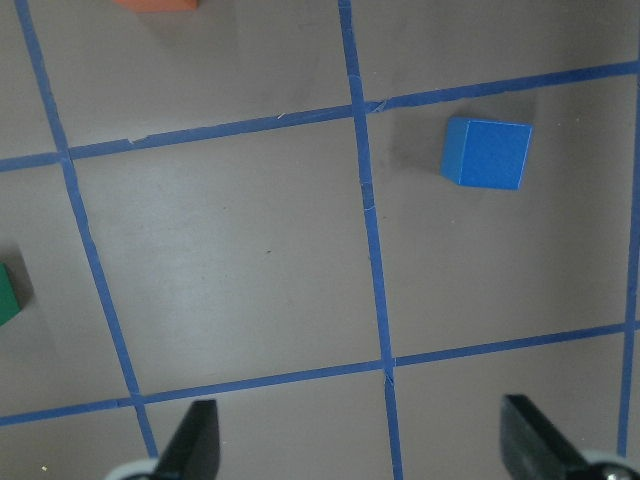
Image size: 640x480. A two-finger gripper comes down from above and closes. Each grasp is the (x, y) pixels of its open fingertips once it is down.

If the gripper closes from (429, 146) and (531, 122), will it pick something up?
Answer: Yes

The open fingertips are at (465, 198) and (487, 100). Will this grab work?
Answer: Yes

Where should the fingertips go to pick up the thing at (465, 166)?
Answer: [[455, 195], [510, 108]]

